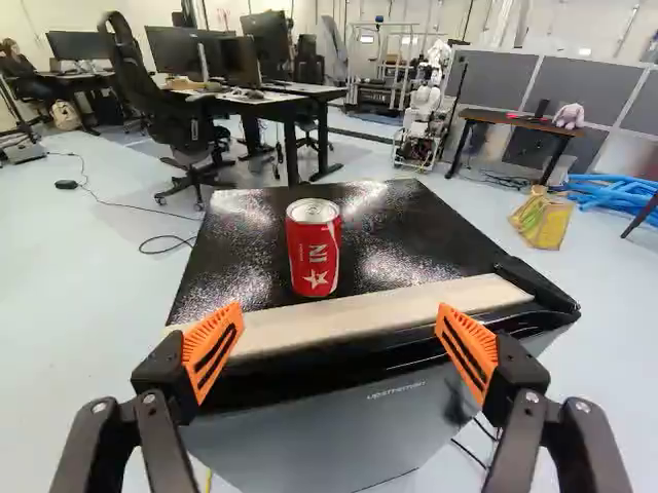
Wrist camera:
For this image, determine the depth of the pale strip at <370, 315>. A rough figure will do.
28 centimetres
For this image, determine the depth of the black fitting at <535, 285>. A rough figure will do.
31 centimetres
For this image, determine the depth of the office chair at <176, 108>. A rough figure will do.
154 centimetres
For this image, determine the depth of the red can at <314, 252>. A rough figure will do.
26 centimetres
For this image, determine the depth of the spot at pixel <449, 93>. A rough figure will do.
288 centimetres
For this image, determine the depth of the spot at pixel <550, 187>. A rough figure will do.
260 centimetres
